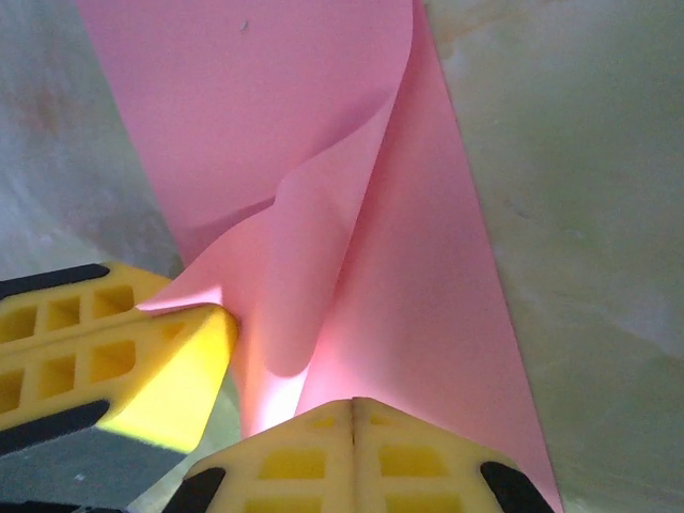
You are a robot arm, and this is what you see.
How much distance separates the camera from the surface at (620, 336)?
A: 0.068 meters
B: 0.105 meters
A
How much distance separates the camera from the paper at (428, 268)?
A: 0.085 meters
B: 0.123 meters
A
How much distance separates the camera from the surface at (218, 320)?
A: 0.114 meters
B: 0.199 meters
A
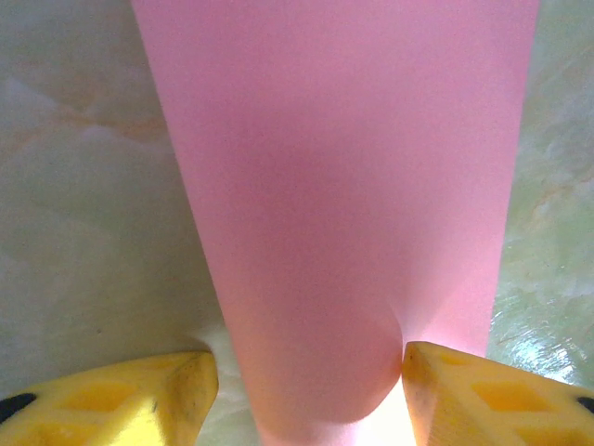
How much distance separates the camera from the strip at (343, 185)?
A: 0.257 meters
B: 0.146 meters
C: 0.083 meters
C
How much distance separates the camera from the surface at (61, 278)?
A: 0.113 meters
B: 0.042 meters
C: 0.026 meters
D: 0.069 meters
D
How much distance separates the camera from the surface at (125, 275)?
A: 0.049 meters
B: 0.074 meters
C: 0.169 meters
D: 0.111 meters
B
